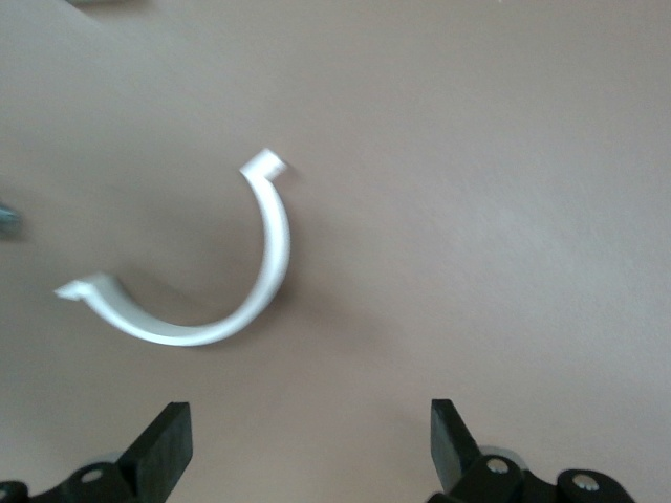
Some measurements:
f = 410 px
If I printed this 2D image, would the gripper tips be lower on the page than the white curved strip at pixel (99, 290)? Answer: Yes.
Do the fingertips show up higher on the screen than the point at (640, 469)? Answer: Yes.
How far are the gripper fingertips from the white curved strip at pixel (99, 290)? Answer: 22.8 cm, roughly.
